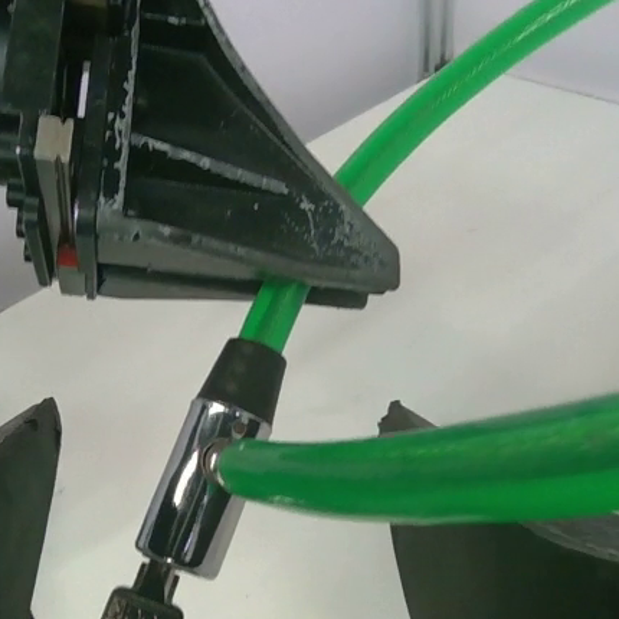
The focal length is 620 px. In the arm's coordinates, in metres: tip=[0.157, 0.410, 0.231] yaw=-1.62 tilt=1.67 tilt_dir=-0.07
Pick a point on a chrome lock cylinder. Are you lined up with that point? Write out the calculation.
Chrome lock cylinder: at (199, 481)
Spot straight below the gripper: (220, 416)
Gap right in the picture ≈ -0.005 m
Gap up in the picture ≈ -0.016 m
Picture right, in the arm's axes = (cos(yaw), sin(yaw)) = (cos(-1.62), sin(-1.62)) = (-0.049, -0.999)
Picture up, in the arm's axes = (-sin(yaw), cos(yaw)) = (0.999, -0.049)
Move = gap right × picture right + gap up × picture up = -0.005 × (-0.049, -0.999) + (-0.016) × (0.999, -0.049) = (-0.016, 0.006) m
Target = tip + move = (0.157, 0.410) + (-0.016, 0.006) = (0.141, 0.416) m
Distance to move = √((-0.016)² + 0.006²) = 0.017 m
Lined up (within 0.02 m)? 0.017 < 0.02, so yes
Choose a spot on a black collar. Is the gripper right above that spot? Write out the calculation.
Black collar: at (252, 377)
Spot straight below the gripper: (220, 416)
Gap right in the picture ≈ 0.009 m
Gap up in the picture ≈ 0.006 m
Picture right, in the arm's axes = (cos(yaw), sin(yaw)) = (cos(-1.62), sin(-1.62)) = (-0.049, -0.999)
Picture up, in the arm's axes = (-sin(yaw), cos(yaw)) = (0.999, -0.049)
Move = gap right × picture right + gap up × picture up = 0.009 × (-0.049, -0.999) + 0.006 × (0.999, -0.049) = (0.006, -0.009) m
Target = tip + move = (0.157, 0.410) + (0.006, -0.009) = (0.163, 0.401) m
Distance to move = √(0.006² + (-0.009)²) = 0.011 m
Lined up (within 0.02 m)? 0.011 < 0.02, so yes
